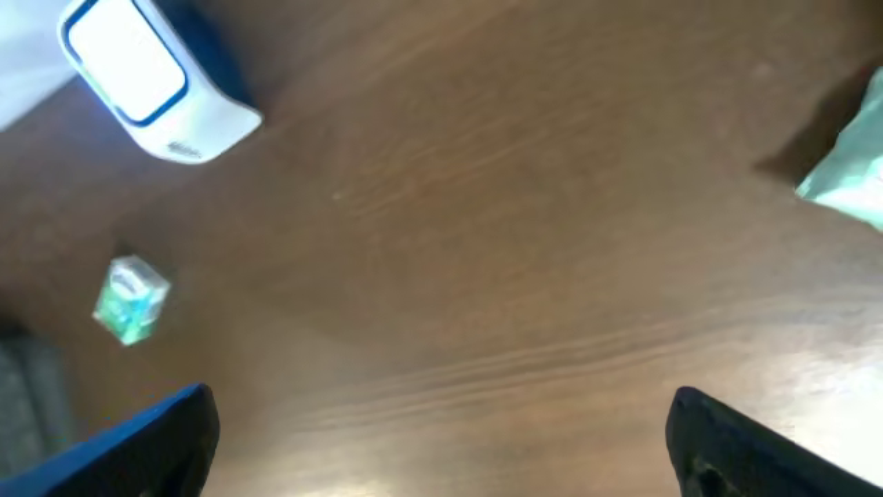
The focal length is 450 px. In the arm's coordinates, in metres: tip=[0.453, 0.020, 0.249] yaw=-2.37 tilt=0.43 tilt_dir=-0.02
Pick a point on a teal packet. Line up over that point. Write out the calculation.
Teal packet: at (135, 287)
Going straight down, the gripper lands at: (544, 253)
Error right in the picture ≈ -0.380 m
Error up in the picture ≈ -0.049 m
Picture right, in the arm's axes = (cos(yaw), sin(yaw)) = (cos(-2.37), sin(-2.37)) = (-0.717, -0.697)
Picture up, in the arm's axes = (-sin(yaw), cos(yaw)) = (0.697, -0.717)
Move = error right × picture right + error up × picture up = -0.380 × (-0.717, -0.697) + (-0.049) × (0.697, -0.717) = (0.238, 0.300) m
Goal = tip + move = (0.453, 0.020) + (0.238, 0.300) = (0.691, 0.320) m
Length of the move = √(0.238² + 0.300²) = 0.383 m
Lined up before the move (within 0.02 m)? 0.383 ≥ 0.02, so no
